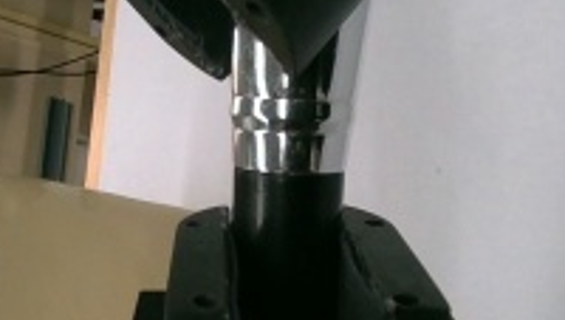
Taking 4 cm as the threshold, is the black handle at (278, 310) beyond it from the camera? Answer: Yes.
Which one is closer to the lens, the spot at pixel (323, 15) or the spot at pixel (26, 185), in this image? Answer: The spot at pixel (323, 15).
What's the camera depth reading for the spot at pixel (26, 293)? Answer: 19.4 cm.
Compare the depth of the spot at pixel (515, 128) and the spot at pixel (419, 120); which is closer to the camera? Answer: The spot at pixel (515, 128).
